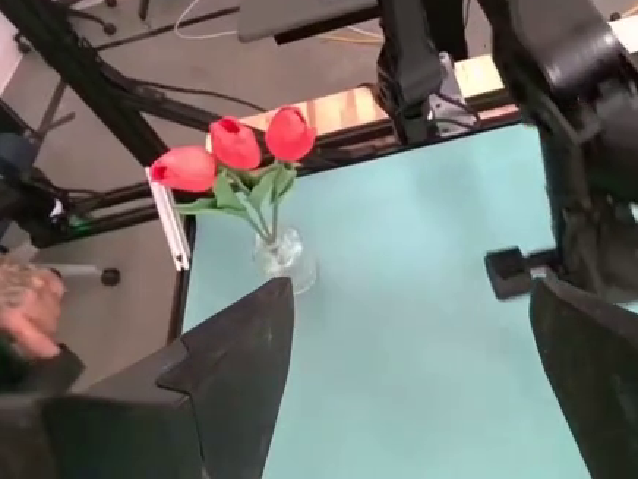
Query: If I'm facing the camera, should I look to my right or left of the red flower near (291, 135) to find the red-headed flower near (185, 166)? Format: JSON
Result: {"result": "right"}
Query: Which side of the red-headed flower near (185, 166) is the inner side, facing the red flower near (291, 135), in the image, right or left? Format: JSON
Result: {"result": "right"}
